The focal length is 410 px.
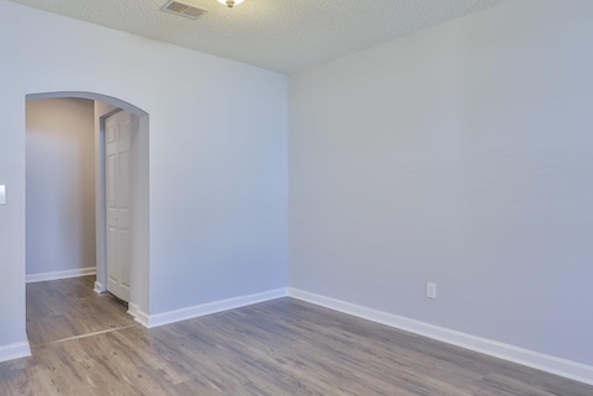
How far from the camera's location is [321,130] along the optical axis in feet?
14.3

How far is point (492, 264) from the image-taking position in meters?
3.10

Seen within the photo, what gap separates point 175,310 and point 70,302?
4.65ft

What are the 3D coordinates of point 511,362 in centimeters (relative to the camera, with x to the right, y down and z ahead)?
(149, 115, 295)

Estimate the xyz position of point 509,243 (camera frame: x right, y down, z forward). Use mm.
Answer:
(1511, 326, 3017)

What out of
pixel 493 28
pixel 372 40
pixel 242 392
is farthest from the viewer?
pixel 372 40

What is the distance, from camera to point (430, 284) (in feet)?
11.3

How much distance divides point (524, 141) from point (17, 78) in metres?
3.60

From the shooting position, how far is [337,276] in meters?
4.17

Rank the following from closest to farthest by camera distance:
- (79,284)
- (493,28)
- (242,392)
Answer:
(242,392) → (493,28) → (79,284)

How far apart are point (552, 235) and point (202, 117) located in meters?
3.00

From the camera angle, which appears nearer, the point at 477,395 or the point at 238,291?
the point at 477,395

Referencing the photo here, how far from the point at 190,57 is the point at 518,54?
2.70 metres

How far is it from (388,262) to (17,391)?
2907 millimetres

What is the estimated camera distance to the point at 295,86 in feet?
15.2

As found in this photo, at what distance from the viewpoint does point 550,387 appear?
2582 millimetres

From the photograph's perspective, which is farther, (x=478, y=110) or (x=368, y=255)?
(x=368, y=255)

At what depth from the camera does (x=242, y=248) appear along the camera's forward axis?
4.26m

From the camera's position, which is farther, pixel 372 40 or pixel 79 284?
pixel 79 284

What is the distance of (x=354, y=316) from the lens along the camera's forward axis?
396 cm

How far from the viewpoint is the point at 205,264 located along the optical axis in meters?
3.95

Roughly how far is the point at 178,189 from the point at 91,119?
297cm

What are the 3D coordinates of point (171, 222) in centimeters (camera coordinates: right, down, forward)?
(-115, 23, 371)
